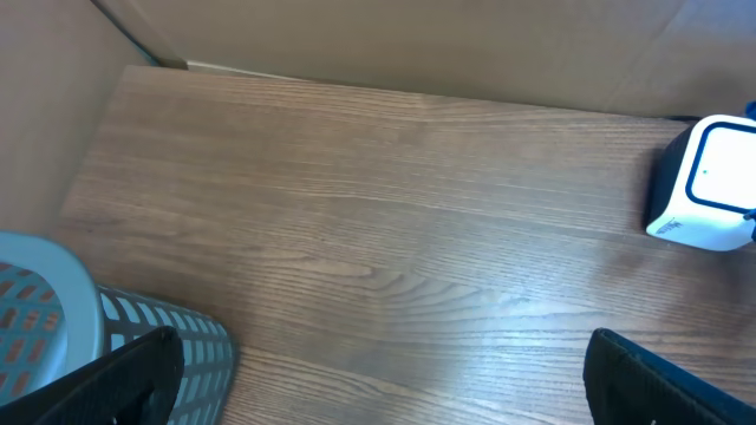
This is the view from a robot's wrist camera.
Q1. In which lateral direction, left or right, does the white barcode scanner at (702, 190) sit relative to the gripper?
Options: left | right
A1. right

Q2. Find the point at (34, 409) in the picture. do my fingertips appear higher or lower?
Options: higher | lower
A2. higher

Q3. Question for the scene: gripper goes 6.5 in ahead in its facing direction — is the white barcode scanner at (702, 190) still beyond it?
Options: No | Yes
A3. Yes

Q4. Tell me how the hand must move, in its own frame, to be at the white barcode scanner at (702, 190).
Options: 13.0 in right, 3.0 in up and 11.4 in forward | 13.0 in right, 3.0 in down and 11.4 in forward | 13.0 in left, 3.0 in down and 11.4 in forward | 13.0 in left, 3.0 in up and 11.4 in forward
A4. 13.0 in right, 3.0 in down and 11.4 in forward

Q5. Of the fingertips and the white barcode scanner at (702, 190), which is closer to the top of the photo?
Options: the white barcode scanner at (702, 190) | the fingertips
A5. the white barcode scanner at (702, 190)

